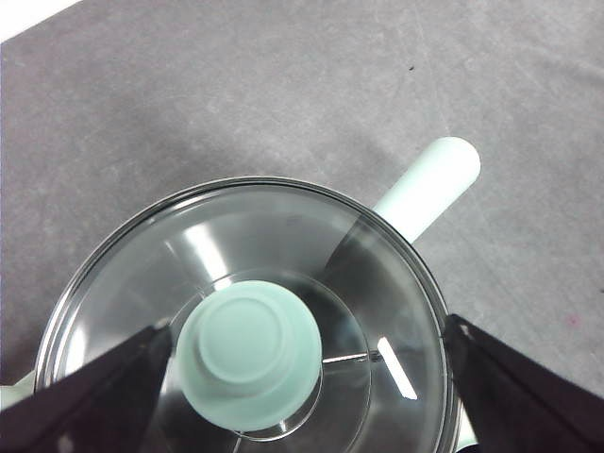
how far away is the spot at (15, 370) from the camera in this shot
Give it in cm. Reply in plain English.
The spot at (15, 370) appears at a camera distance of 29.4 centimeters.
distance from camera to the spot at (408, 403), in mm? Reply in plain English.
The distance between the lens and the spot at (408, 403) is 168 millimeters.
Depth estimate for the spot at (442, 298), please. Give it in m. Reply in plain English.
The camera sees the spot at (442, 298) at a depth of 0.174 meters.
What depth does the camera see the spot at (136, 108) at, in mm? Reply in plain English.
In this image, the depth of the spot at (136, 108) is roughly 384 millimeters.
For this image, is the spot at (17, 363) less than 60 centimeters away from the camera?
Yes
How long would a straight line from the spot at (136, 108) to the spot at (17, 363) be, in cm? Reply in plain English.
The spot at (136, 108) and the spot at (17, 363) sit about 22.4 centimeters from each other.
